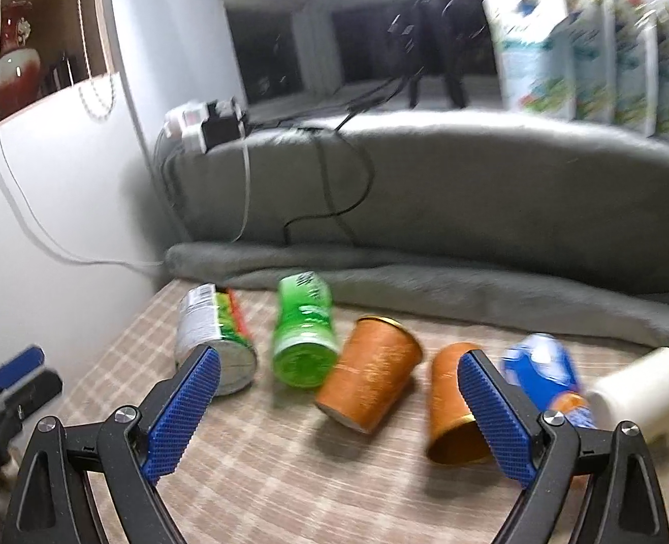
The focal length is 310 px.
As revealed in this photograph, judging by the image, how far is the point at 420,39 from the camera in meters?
0.269

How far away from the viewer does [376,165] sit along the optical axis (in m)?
0.306

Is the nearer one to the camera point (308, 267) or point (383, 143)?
point (383, 143)

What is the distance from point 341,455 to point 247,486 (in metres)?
0.085

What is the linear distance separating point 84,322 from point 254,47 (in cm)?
83.0

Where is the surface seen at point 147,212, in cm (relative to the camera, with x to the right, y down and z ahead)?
(-34.6, -10.7, 49.8)

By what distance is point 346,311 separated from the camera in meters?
0.369

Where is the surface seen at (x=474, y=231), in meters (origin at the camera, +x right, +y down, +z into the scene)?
(0.144, -0.041, 0.300)

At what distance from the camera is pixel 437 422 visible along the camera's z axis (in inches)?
7.19

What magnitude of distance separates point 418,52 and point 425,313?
0.971 ft

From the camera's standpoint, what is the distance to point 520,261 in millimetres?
292

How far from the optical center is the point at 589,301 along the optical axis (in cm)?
23.0

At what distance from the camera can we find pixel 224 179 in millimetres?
410

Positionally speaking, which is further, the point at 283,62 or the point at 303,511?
the point at 283,62

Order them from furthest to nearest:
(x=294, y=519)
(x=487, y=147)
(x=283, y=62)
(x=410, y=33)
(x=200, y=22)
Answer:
(x=283, y=62)
(x=200, y=22)
(x=410, y=33)
(x=487, y=147)
(x=294, y=519)

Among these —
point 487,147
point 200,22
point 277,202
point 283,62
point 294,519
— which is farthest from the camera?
point 283,62

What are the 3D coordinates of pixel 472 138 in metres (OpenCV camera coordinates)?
(0.126, -0.122, 0.248)

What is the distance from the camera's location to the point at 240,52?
26.26 inches

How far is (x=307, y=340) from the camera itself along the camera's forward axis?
0.259 metres

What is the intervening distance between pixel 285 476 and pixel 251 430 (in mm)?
59

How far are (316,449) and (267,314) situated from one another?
0.193 m

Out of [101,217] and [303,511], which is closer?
[303,511]

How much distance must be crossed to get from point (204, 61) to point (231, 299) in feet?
1.788
